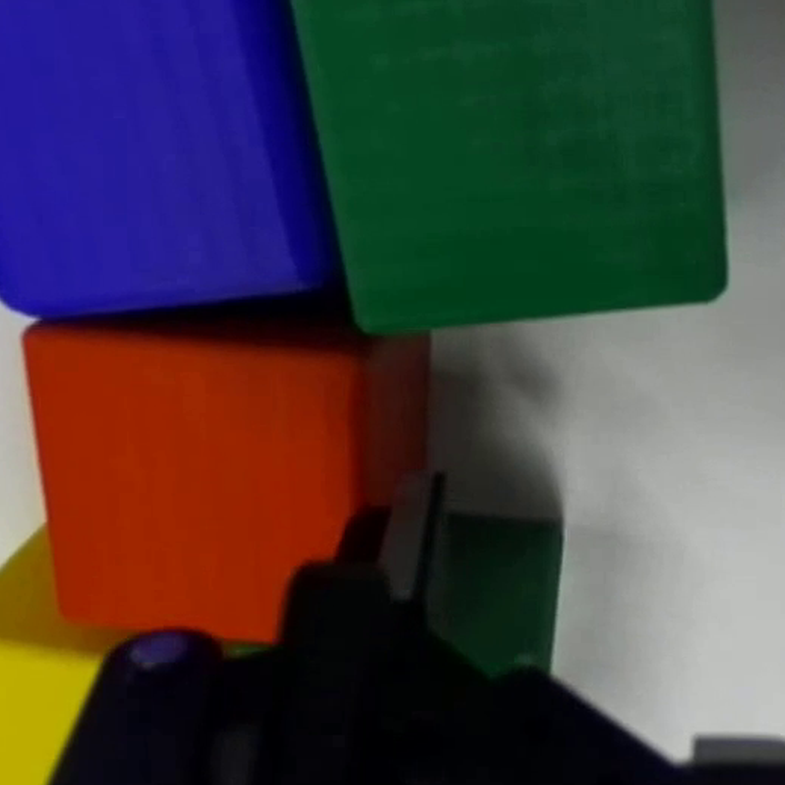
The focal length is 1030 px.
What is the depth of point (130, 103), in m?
0.132
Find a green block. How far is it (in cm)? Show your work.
Position in the image: (508, 26)
Endpoints: (320, 139), (716, 90)
Apparent size = √((716 − 320)² + (139 − 90)²) = 399 px
True size ≈ 4.9 cm
Depth = focal length × true size ÷ apparent size = 1030 × 4.9 ÷ 399 = 12.6 cm
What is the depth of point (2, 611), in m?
0.175
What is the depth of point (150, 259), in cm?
14.0
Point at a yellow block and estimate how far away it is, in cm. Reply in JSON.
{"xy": [17, 658], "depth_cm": 16.8}
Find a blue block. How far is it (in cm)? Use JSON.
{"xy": [97, 18], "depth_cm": 12.8}
